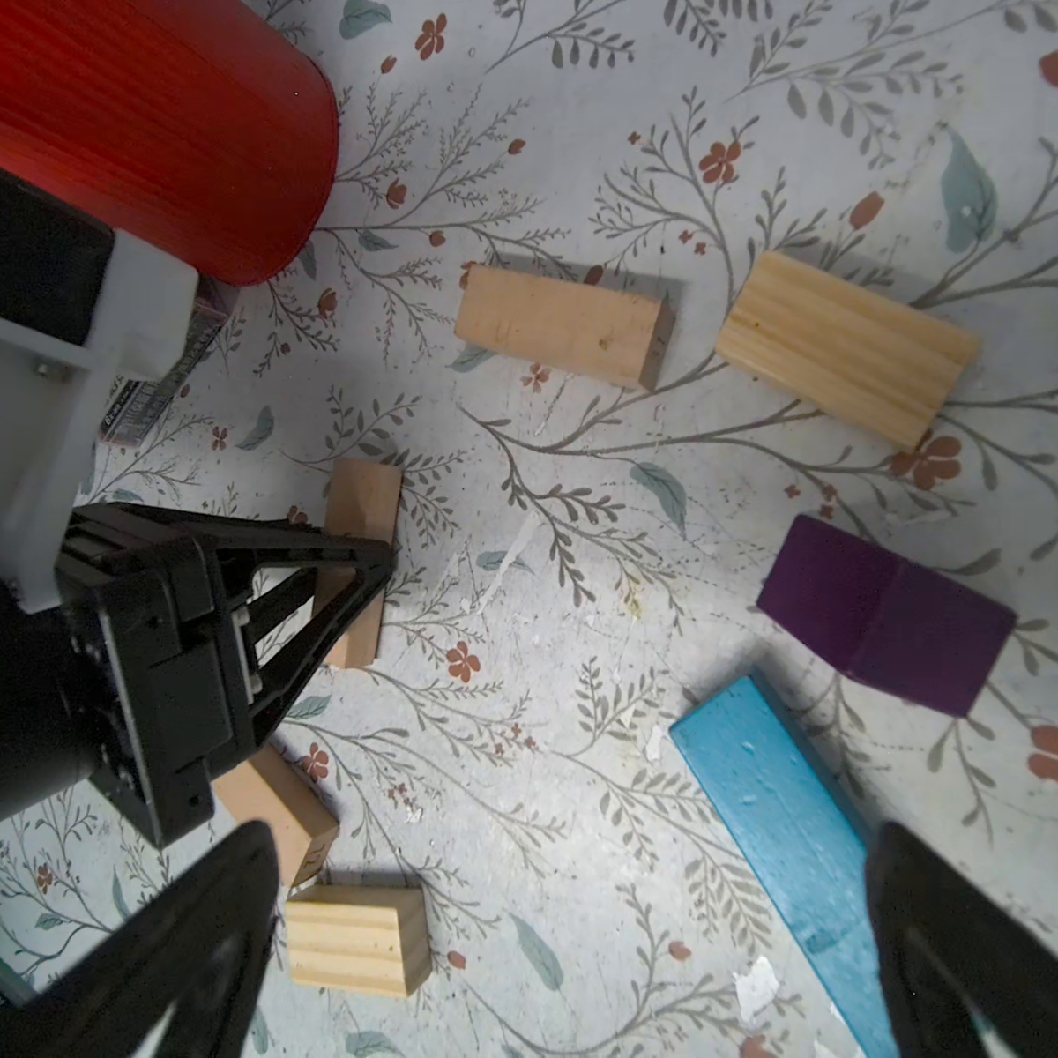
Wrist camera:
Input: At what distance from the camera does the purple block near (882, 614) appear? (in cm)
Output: 14
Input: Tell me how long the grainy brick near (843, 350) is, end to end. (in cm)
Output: 6
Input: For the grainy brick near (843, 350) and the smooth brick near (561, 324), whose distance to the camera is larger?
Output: smooth brick
